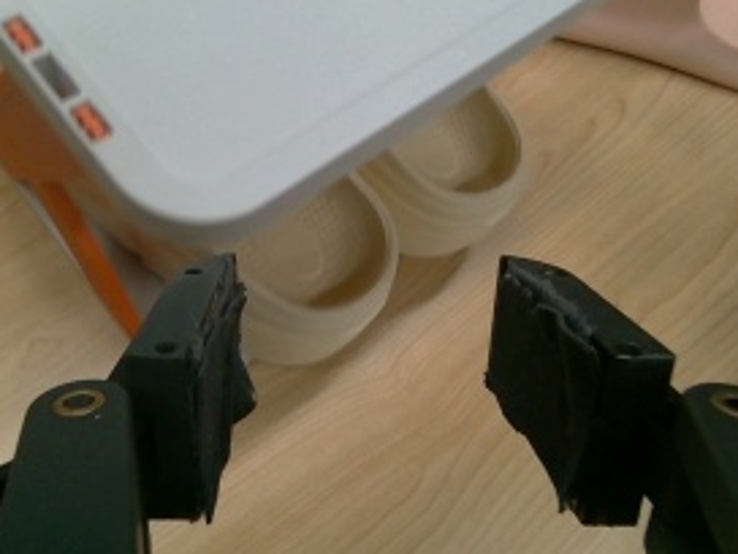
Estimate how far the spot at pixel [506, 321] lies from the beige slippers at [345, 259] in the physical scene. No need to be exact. roughly 159 mm
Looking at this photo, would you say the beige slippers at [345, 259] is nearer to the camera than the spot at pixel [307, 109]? no
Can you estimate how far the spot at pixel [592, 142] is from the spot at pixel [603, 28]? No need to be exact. roughly 82 mm
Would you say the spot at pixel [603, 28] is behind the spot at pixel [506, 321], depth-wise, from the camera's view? yes
